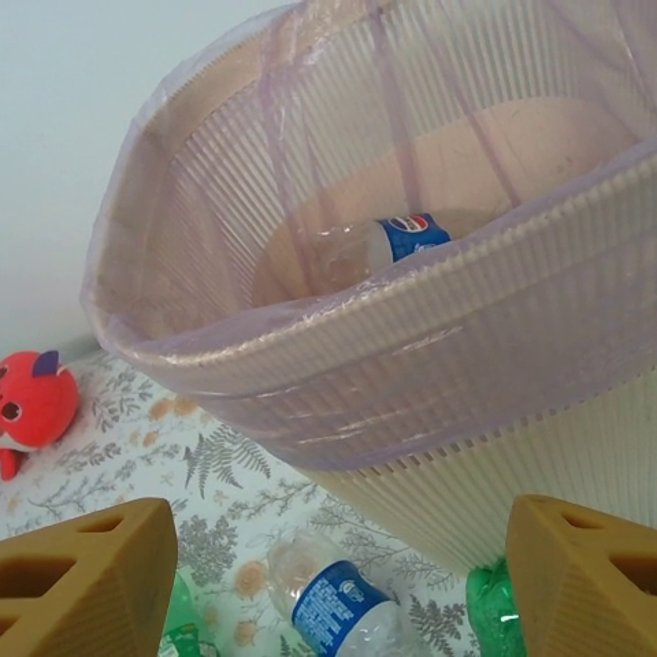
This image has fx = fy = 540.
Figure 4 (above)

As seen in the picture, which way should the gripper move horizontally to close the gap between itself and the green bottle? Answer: Left
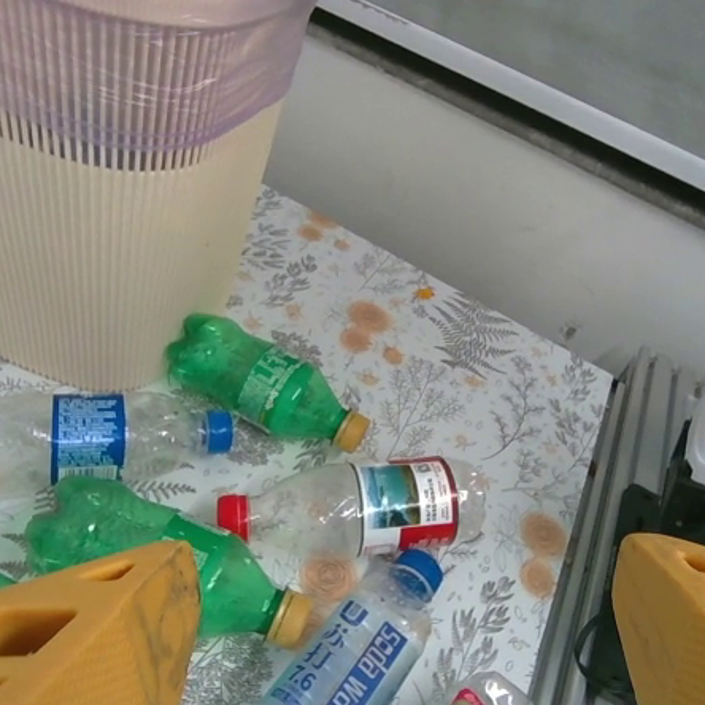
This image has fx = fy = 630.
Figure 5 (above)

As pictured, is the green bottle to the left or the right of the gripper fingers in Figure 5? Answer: Left
